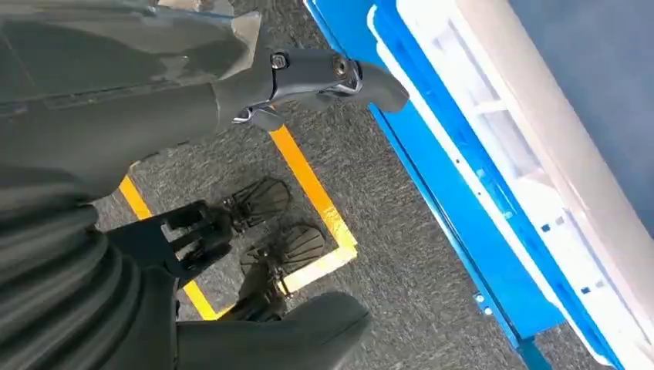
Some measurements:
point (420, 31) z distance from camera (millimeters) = 231
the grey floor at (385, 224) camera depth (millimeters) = 729
